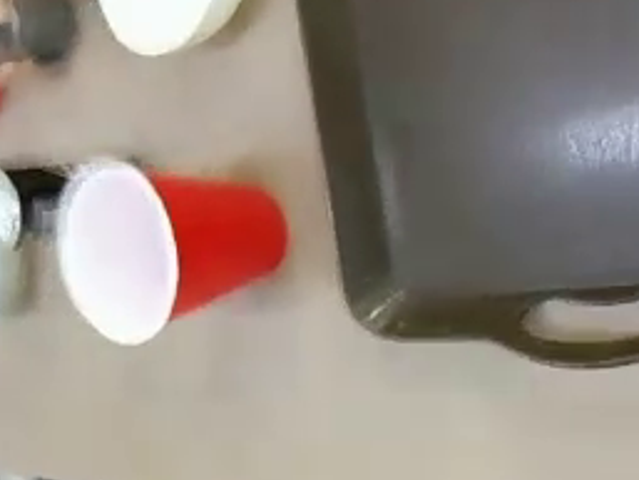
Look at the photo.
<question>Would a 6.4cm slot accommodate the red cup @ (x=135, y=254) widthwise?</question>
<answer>no</answer>
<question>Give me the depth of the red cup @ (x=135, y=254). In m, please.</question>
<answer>0.515m</answer>
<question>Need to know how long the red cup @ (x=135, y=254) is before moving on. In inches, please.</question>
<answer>4.9in</answer>
